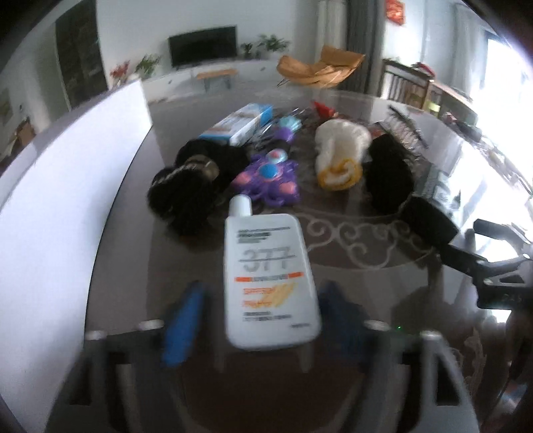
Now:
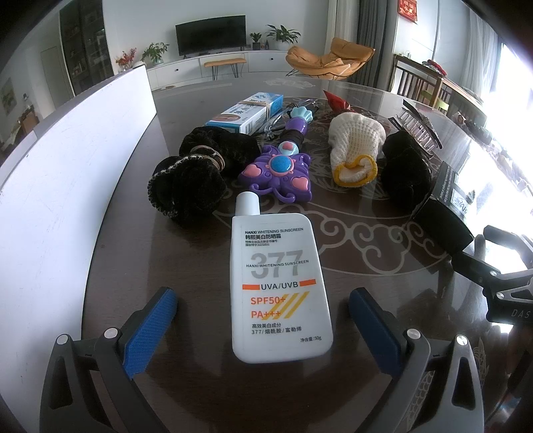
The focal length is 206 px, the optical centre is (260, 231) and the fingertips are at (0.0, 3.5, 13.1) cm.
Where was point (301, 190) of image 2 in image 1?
[289, 194]
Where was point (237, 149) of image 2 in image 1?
[228, 159]
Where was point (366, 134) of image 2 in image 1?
[350, 139]
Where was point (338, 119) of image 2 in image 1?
[323, 126]
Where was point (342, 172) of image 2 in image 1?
[327, 176]
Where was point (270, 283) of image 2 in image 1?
[261, 275]
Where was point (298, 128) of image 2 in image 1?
[284, 138]
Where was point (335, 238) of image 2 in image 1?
[322, 237]
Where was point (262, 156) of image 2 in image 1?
[252, 164]
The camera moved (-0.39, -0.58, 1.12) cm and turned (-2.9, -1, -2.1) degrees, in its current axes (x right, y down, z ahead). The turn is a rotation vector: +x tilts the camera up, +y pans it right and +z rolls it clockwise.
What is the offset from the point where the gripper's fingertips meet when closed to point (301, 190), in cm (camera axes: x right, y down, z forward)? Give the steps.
In image 1: (289, 194)
Lens distortion: small
Corrected for the turn = (289, 194) rotated by (2.9, 1, 2.1) degrees = (295, 184)
Parallax in x = 295 - 301 = -6 px, too small to triangulate
Estimated depth: about 14.5 cm
Right of the camera: about 3.0 cm
Down from the camera: about -3.0 cm
Offset = (right, down, depth) - fingertips = (3.0, -3.0, 14.5) - (0.0, 3.5, 13.1) = (3.0, -6.5, 1.4) cm
Between the fingers? no
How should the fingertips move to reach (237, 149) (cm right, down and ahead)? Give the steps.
In image 1: (228, 159)
Lens distortion: small
Corrected for the turn = (228, 159) rotated by (2.9, 1, 2.1) degrees = (234, 146)
Parallax in x = 234 - 237 = -3 px, too small to triangulate
Estimated depth: about 15.5 cm
Right of the camera: about -1.9 cm
Down from the camera: about -6.6 cm
Offset = (right, down, depth) - fingertips = (-1.9, -6.6, 15.5) - (0.0, 3.5, 13.1) = (-1.9, -10.1, 2.4) cm
Between the fingers? no
